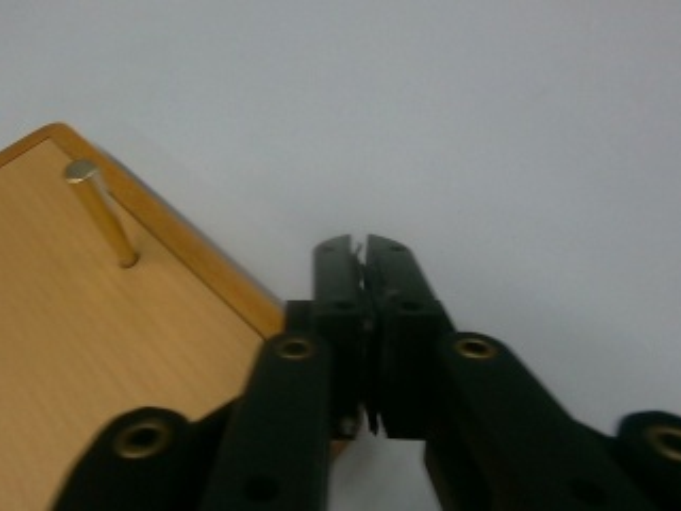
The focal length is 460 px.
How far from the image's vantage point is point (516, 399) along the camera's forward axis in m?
0.061

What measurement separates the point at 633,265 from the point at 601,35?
0.139 meters

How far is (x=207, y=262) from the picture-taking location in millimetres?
144

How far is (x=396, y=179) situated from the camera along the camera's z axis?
0.622ft

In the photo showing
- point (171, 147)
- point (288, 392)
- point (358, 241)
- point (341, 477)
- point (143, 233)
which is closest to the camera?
point (288, 392)

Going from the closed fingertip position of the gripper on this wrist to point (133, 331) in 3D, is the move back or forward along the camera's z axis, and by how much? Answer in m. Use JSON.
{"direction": "forward", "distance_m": 0.019}

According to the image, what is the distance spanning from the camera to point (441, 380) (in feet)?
0.226

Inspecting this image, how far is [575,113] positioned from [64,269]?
0.212 meters

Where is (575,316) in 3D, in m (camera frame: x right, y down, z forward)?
(0.076, 0.020, 0.155)

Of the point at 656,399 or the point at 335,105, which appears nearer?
the point at 656,399

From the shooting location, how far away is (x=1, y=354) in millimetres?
129

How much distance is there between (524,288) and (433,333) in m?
0.097

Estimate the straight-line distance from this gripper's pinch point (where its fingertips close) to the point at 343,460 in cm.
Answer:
5.5

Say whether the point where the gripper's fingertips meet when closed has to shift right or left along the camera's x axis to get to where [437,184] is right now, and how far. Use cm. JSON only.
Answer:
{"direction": "right", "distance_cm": 3.7}

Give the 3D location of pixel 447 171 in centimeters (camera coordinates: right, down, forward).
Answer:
(4.3, -3.4, 19.1)

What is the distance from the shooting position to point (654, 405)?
0.138 metres

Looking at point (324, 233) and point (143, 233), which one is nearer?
point (143, 233)

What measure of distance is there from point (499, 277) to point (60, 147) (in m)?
0.173

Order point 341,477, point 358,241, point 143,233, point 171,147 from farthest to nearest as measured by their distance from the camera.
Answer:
point 171,147
point 358,241
point 143,233
point 341,477

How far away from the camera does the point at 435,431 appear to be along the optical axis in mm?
72

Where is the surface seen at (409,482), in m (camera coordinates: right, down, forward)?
(0.019, 0.062, 0.128)

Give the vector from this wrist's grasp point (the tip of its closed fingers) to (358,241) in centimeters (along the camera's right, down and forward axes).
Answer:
(0.5, -1.2, 6.1)

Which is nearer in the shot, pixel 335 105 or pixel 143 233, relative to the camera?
pixel 143 233

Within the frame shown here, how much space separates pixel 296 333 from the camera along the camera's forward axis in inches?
2.85

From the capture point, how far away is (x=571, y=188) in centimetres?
18.4

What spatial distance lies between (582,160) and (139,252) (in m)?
0.173
